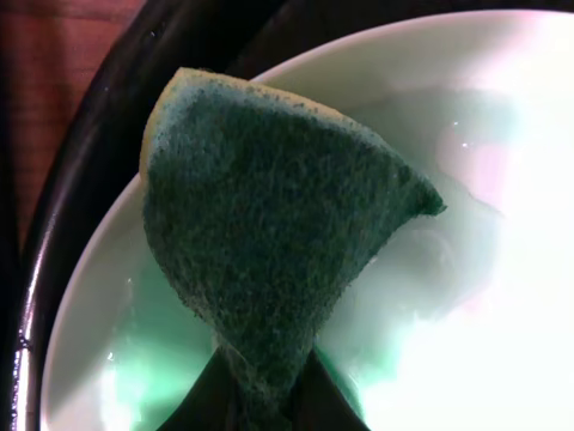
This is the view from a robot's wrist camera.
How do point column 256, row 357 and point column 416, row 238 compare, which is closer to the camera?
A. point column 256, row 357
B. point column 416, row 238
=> A
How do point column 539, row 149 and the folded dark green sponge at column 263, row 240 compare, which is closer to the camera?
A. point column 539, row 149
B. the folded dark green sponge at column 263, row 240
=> B
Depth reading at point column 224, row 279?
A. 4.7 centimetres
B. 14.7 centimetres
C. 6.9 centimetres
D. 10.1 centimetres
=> C
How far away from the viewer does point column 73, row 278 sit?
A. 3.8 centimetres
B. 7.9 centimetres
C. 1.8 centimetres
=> B
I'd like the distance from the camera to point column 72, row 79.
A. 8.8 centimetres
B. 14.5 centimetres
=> A
